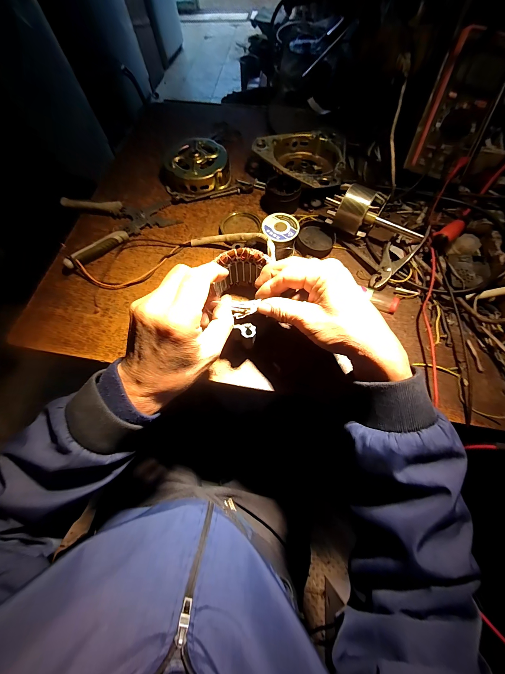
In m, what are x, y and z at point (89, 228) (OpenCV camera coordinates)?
(-0.269, -0.180, 0.428)

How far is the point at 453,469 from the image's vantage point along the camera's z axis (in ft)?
0.705

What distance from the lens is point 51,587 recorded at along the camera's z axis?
0.688 feet

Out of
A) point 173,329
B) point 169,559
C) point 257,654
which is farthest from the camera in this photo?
point 169,559

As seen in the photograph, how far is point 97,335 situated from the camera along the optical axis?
0.354 metres

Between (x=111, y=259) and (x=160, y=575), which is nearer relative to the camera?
(x=160, y=575)

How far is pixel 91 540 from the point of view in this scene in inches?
10.08

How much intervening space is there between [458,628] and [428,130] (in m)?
0.597

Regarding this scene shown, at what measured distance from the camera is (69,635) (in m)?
0.193

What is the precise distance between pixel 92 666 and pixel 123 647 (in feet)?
0.072

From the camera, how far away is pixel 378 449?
8.89 inches

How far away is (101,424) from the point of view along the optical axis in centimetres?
22.8

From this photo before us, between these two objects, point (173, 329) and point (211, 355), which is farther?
point (211, 355)

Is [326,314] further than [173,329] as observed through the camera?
Yes

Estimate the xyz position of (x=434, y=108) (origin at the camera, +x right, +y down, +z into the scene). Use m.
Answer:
(0.274, -0.343, 0.389)

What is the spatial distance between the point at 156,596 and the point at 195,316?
0.892 ft

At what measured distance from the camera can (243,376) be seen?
0.329 metres

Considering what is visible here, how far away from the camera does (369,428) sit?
0.243 meters

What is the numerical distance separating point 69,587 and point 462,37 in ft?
2.590

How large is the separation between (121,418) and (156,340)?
0.267 feet

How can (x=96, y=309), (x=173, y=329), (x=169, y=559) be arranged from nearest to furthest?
(x=173, y=329) → (x=169, y=559) → (x=96, y=309)

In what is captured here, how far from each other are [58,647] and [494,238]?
25.32 inches

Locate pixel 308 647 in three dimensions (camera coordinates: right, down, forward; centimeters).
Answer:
(4.9, 26.8, 22.3)
